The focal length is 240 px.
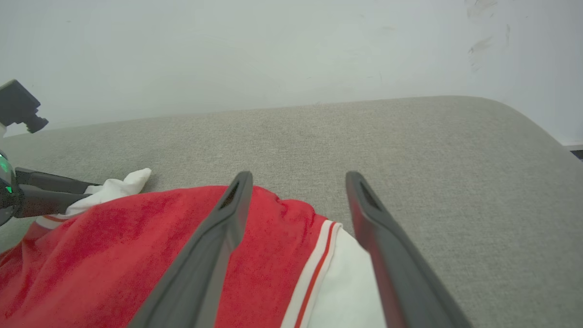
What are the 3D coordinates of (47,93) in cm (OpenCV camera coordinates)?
(-62.7, -18.0, 58.6)

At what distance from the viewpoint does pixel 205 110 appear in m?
0.60

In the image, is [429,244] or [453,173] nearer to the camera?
[429,244]

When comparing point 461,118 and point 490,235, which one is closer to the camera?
point 490,235

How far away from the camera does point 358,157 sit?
11.09 inches

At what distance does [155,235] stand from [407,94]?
0.58 meters

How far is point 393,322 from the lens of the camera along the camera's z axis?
6.2 centimetres

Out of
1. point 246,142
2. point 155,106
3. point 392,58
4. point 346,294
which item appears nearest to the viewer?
point 346,294

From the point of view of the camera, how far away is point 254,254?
18.7cm

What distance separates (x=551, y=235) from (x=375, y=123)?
21.8cm

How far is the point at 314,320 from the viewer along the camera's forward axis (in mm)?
165

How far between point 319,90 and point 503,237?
45.5 centimetres

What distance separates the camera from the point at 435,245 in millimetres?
194

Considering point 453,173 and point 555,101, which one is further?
point 555,101

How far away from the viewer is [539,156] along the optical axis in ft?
0.87

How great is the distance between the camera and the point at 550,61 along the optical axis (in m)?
0.49

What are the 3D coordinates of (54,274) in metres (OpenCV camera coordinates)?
(-0.180, 0.084, 0.173)

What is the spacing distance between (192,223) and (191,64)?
0.46 meters

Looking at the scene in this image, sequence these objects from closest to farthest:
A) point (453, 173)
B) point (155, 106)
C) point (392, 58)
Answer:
point (453, 173) → point (392, 58) → point (155, 106)

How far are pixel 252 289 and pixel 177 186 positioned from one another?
0.517 ft

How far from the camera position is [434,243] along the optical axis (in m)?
0.20

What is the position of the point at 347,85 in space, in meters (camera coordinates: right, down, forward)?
(0.131, -0.185, 0.552)

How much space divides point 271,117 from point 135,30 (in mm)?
368
